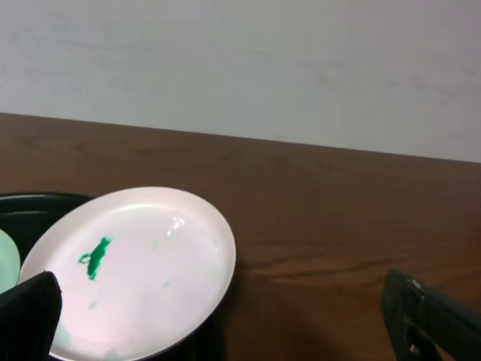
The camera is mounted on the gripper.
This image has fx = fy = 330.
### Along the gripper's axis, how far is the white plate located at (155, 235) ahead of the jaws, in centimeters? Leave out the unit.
19.5

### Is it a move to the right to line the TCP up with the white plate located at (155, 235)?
No.

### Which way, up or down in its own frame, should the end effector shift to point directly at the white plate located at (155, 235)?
down

